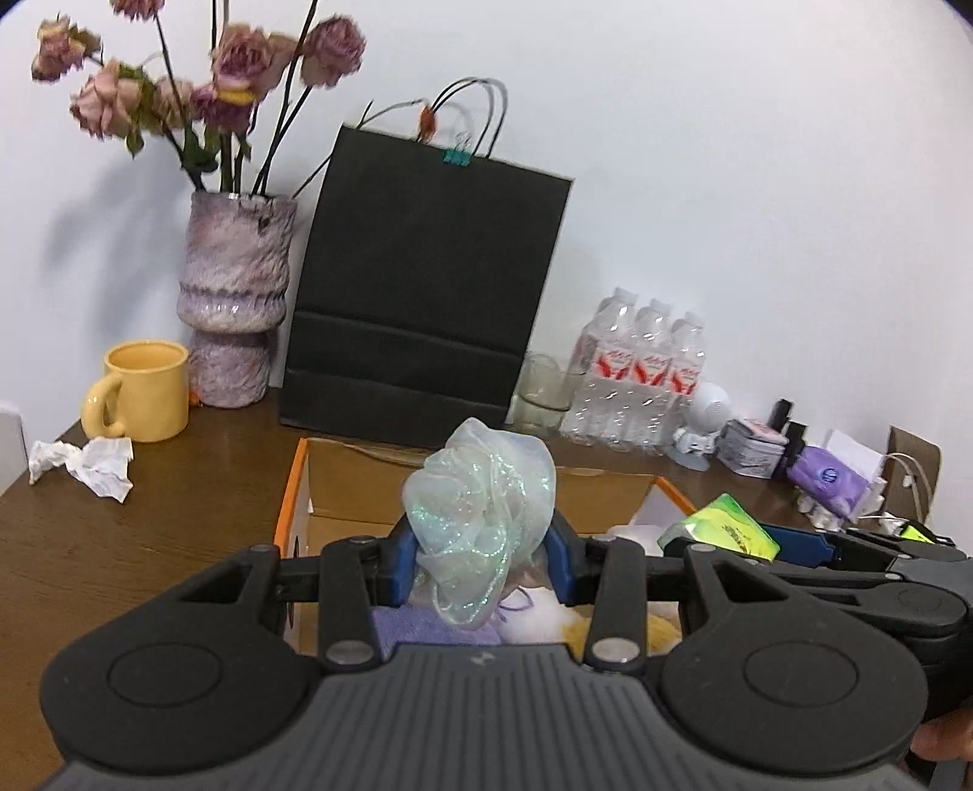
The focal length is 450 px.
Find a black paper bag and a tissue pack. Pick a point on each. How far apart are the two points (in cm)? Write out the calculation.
Black paper bag: at (426, 286), depth ≈ 45.8 cm
Tissue pack: at (724, 527), depth ≈ 19.6 cm
Difference across the image ≈ 25.6 cm
Depth difference = 45.8 - 19.6 = 26.2 cm
Straight-line distance = sqrt(difference across the image^2 + depth difference^2) = sqrt(25.6^2 + 26.2^2) = 36.6 cm
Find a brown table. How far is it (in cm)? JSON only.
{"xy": [152, 530], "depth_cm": 27.0}
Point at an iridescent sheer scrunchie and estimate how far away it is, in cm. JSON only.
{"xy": [481, 518], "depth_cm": 12.4}
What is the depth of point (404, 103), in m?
0.464
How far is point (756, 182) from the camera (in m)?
0.574
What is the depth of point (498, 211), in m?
0.440
